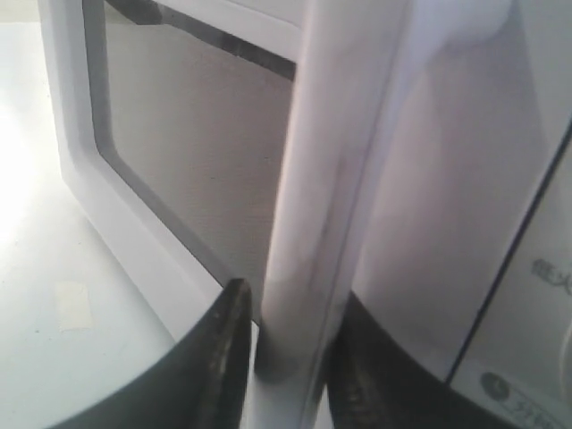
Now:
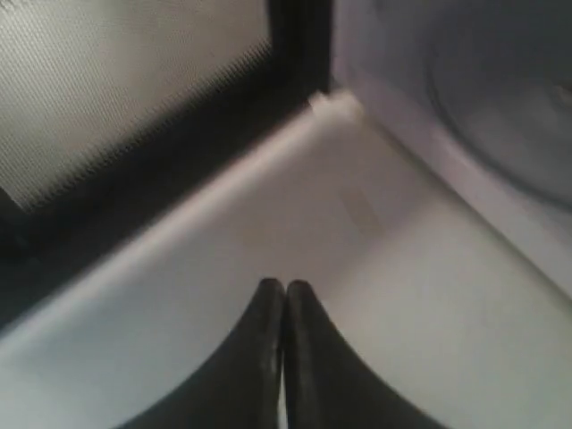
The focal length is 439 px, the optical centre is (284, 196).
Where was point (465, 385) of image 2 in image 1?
out of view
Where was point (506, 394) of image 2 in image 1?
out of view
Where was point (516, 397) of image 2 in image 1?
out of view
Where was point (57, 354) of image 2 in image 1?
out of view
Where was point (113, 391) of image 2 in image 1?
out of view
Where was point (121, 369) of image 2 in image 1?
out of view
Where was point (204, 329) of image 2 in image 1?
out of view
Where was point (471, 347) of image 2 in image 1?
out of view
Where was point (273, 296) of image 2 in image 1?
on the gripper
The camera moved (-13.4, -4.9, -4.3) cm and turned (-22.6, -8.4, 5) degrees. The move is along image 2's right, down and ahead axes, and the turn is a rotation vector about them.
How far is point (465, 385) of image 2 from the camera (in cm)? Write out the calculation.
Same point in image 1: out of view, so can't triangulate
Estimated depth ≈ 29.0 cm
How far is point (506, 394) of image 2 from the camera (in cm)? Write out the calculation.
Same point in image 1: out of view, so can't triangulate
Estimated depth ≈ 28.6 cm
